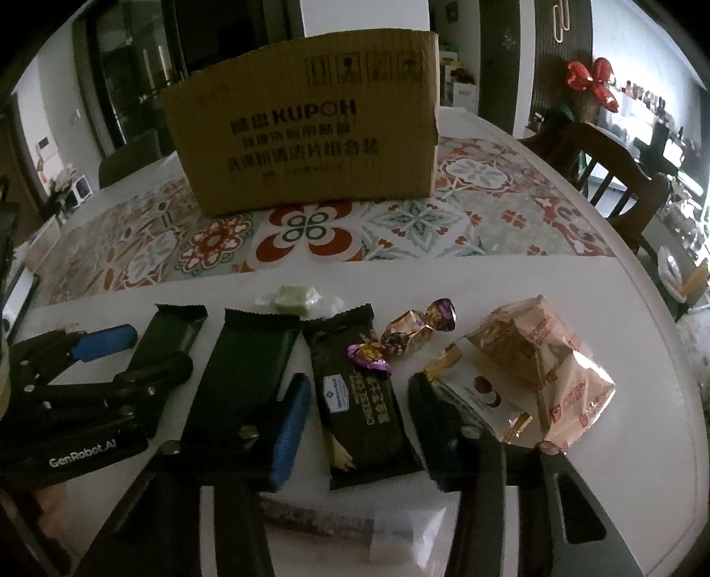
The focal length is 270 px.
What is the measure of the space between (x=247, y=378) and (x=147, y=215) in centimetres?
35.7

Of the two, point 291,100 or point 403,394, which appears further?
point 291,100

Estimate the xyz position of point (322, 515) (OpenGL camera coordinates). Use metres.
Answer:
(-0.014, -0.081, -0.083)

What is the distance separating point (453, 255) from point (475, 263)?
0.017 m

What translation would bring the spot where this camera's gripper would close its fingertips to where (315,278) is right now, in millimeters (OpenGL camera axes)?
(-30, 54, -48)

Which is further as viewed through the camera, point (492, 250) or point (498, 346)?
point (492, 250)

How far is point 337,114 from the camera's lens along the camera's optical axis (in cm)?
16.6

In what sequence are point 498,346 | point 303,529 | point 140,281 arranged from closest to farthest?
point 303,529
point 498,346
point 140,281

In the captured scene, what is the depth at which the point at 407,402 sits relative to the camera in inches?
4.68

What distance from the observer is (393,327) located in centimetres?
12.8

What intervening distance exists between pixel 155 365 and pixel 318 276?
11.5 centimetres

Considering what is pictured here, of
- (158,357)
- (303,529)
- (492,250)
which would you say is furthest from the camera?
(492,250)

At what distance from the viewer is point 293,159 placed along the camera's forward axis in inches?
7.81

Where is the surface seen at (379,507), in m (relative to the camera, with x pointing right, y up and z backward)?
(0.008, -0.084, -0.091)

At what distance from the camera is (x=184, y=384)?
0.438ft

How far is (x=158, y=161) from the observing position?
1.892 ft

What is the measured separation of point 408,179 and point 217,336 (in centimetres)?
18.9

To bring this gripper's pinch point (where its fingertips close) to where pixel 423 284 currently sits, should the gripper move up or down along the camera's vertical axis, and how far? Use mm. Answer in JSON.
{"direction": "up", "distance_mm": 50}

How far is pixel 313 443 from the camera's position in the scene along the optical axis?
11.2 cm

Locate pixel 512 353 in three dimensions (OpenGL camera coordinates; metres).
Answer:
(0.065, -0.020, -0.103)

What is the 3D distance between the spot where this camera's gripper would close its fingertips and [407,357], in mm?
26

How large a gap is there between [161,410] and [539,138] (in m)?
0.764

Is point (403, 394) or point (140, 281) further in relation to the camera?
point (140, 281)

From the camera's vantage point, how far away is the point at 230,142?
181 mm

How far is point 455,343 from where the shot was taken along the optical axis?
0.132 metres

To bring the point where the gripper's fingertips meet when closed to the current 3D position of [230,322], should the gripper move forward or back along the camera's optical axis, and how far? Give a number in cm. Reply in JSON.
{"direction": "forward", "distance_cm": 2.2}

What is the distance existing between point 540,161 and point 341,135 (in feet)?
1.025
